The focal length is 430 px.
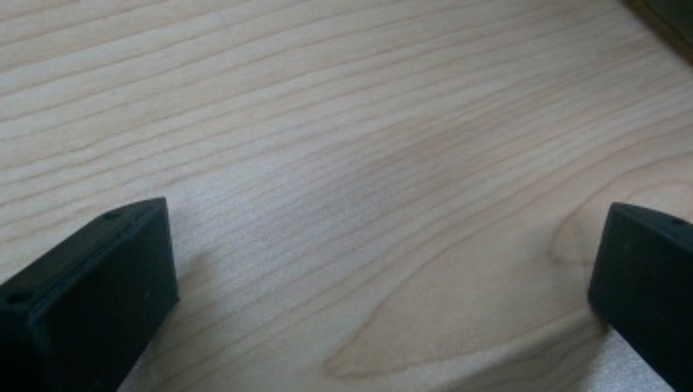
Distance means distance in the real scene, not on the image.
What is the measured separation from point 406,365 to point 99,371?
2.31 inches

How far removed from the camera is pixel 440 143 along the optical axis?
4.61 inches

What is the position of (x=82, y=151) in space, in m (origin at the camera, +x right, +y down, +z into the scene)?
(-0.071, -0.012, 0.115)

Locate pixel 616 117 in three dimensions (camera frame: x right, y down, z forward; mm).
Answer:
(76, -22, 121)

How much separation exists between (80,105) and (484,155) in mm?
113

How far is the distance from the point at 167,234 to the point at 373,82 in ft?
0.237

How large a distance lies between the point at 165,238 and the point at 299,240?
0.107 feet

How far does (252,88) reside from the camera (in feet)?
0.407

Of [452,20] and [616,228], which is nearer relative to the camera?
[616,228]

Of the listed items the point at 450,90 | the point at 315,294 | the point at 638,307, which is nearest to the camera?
the point at 638,307

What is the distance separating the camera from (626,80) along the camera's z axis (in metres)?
0.127

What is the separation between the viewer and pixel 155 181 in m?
0.111

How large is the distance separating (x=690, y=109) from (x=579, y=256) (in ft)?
0.199

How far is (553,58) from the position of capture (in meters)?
0.130

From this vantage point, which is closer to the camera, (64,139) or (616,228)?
(616,228)

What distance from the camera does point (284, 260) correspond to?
0.336ft

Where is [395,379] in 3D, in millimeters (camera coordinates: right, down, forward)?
(10, 39, 91)

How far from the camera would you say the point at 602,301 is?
0.092 metres

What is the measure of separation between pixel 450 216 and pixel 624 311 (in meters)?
0.042

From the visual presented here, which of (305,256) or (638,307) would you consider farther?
(305,256)

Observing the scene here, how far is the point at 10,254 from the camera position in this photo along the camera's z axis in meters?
0.102

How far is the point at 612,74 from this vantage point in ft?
0.420

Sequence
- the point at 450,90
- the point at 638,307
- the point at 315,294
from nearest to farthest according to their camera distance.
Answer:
the point at 638,307, the point at 315,294, the point at 450,90
